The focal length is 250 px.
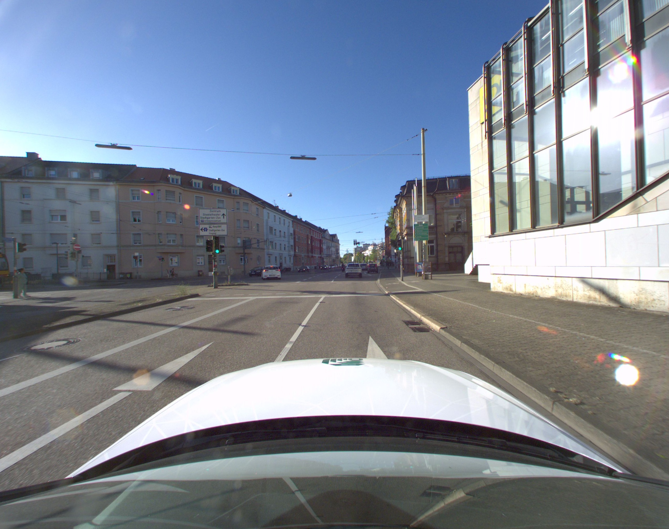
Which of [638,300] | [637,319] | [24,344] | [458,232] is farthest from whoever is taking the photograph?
[458,232]

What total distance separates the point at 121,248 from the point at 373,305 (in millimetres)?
45167

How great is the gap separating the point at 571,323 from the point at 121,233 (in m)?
50.6

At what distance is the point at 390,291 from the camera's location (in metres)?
12.6

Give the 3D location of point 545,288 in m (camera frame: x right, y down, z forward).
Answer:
(7.03, 0.85, 8.52)

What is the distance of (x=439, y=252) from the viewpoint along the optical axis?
3177 cm

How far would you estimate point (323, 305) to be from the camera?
358 inches

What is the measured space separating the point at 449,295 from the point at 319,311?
18.0ft

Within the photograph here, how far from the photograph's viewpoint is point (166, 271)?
39775 mm

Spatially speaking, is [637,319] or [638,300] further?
[638,300]

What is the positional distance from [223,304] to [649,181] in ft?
41.3

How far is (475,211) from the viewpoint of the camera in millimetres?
14712

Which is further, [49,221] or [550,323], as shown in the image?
[49,221]

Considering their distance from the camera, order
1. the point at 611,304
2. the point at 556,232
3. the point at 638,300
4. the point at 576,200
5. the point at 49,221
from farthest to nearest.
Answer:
the point at 49,221, the point at 576,200, the point at 556,232, the point at 611,304, the point at 638,300

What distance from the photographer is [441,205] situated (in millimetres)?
31905

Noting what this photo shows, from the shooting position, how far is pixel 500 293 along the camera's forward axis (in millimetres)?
9682

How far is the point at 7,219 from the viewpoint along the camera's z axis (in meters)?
35.4

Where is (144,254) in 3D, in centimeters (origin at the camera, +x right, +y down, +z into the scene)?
(-3008, -132, 3878)

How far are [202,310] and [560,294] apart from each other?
38.3 ft

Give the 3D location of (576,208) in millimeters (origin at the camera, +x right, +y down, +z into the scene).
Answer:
(13955, -3189, 14702)

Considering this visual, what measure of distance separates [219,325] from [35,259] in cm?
5042

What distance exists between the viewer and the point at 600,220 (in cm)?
696

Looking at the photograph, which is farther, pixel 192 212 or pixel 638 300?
pixel 192 212
